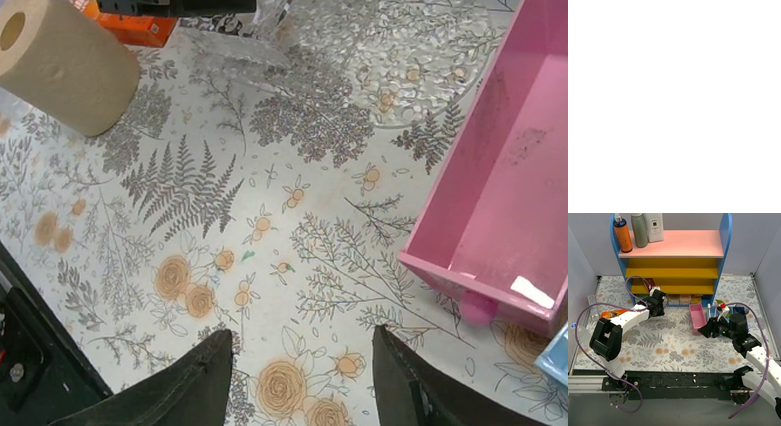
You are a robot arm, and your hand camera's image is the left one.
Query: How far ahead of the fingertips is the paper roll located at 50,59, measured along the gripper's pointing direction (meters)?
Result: 0.341 m.
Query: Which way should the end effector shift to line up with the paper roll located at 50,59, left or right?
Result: Left.
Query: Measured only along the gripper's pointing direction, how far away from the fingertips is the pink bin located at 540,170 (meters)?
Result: 0.144 m.
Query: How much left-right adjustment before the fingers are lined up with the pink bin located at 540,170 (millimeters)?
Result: 140 mm to the right.
